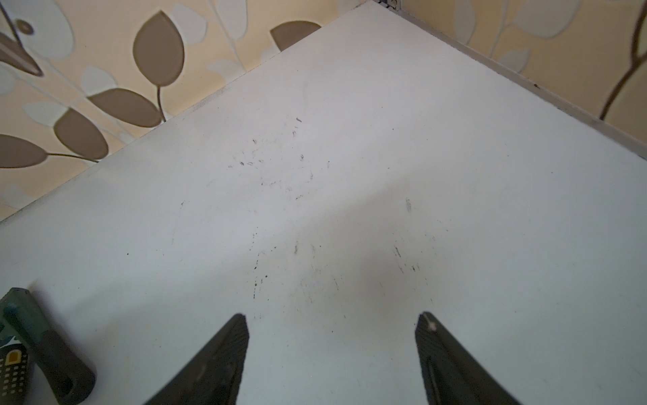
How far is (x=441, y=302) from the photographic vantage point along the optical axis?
6.78 inches

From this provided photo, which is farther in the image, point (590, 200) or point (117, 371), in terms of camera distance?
point (117, 371)

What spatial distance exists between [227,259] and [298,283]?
0.297 ft

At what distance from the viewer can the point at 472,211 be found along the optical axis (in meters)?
0.197

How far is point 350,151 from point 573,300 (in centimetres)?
21.5

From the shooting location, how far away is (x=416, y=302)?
177 millimetres

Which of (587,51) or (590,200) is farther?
(587,51)

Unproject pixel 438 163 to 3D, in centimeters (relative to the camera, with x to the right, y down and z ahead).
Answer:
(10.6, -3.1, 22.7)

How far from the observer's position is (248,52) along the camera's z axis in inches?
17.34

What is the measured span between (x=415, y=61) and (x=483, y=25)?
0.119m

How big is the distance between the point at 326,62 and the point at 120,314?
418 millimetres

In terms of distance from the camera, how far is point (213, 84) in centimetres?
45.5

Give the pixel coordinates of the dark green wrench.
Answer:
[21, 307]

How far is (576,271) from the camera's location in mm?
158

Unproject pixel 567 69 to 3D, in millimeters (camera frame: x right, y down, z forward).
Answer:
(266, -134, 256)

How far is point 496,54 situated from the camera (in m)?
0.326

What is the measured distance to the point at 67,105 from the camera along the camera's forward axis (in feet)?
1.284

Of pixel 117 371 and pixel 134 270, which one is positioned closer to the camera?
pixel 117 371
